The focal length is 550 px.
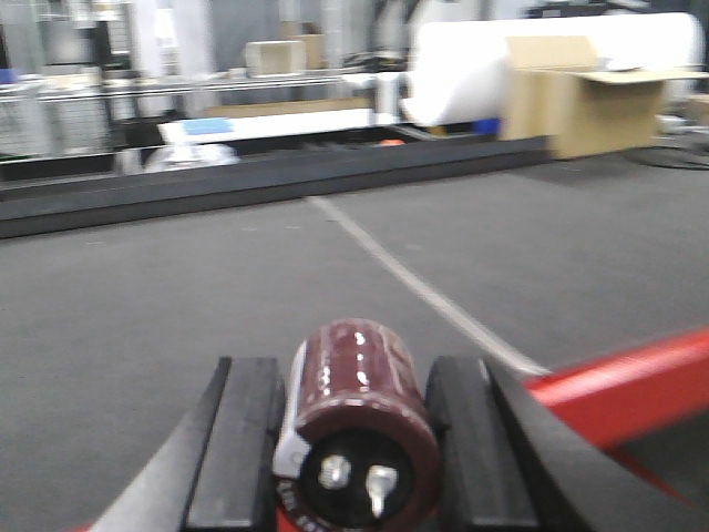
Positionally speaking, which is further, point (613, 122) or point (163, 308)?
point (613, 122)

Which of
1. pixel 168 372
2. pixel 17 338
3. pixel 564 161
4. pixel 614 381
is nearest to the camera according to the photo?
pixel 614 381

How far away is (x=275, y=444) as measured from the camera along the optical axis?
91mm

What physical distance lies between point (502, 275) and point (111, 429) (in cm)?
62.1

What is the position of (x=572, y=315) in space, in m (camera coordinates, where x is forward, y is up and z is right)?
(0.775, -0.095, 0.309)

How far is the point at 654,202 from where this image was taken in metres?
1.219

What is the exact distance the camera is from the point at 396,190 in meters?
1.366

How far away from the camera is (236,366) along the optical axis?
106 mm

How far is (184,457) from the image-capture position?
8.0 centimetres

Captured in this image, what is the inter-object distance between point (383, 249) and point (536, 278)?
282 millimetres

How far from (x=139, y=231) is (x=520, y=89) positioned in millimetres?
1105

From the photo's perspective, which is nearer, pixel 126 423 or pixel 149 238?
pixel 126 423

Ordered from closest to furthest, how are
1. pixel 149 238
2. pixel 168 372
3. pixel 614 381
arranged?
1. pixel 614 381
2. pixel 168 372
3. pixel 149 238

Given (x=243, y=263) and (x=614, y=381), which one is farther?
(x=243, y=263)

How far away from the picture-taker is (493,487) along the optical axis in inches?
3.04

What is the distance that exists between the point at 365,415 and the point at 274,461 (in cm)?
1.6

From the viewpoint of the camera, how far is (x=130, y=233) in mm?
1149

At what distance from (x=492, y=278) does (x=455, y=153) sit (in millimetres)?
676

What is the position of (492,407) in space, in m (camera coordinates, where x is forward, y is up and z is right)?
(0.094, -0.027, 0.024)

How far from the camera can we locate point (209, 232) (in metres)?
1.132

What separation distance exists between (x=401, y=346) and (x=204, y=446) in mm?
51

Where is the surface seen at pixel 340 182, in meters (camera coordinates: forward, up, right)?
(1.382, 0.166, -0.031)

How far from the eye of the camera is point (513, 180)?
4.503 ft
